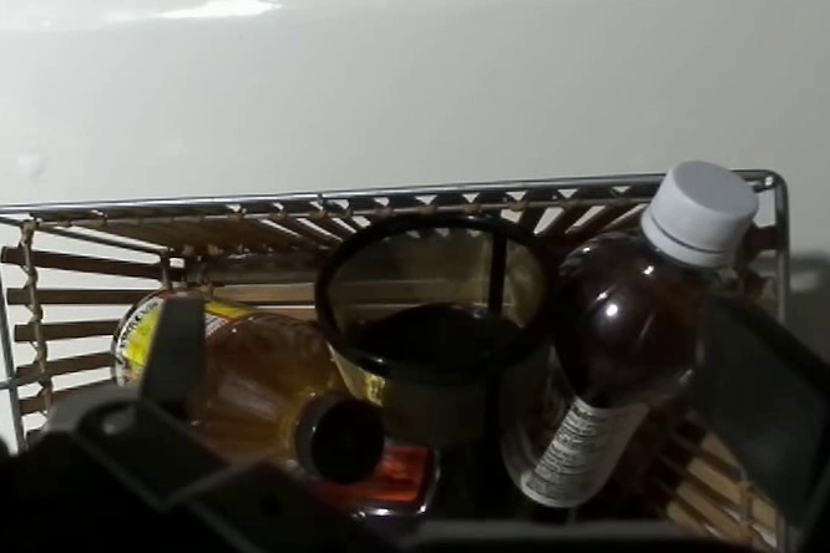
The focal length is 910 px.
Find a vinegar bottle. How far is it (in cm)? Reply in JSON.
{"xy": [633, 284], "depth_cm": 31.8}
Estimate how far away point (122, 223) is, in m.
0.418
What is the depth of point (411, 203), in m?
0.367
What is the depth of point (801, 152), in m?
0.395
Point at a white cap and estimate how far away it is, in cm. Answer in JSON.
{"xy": [705, 201], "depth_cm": 29.3}
